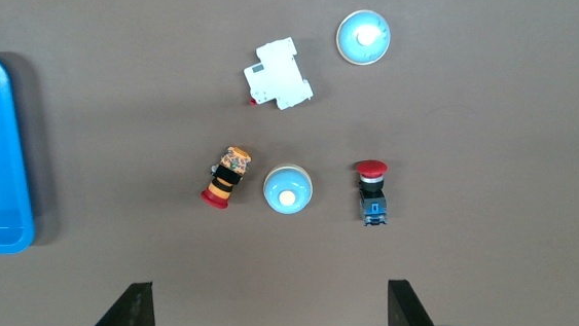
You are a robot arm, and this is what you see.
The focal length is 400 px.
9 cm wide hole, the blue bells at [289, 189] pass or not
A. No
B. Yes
B
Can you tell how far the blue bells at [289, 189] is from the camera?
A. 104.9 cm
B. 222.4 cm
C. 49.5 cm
C
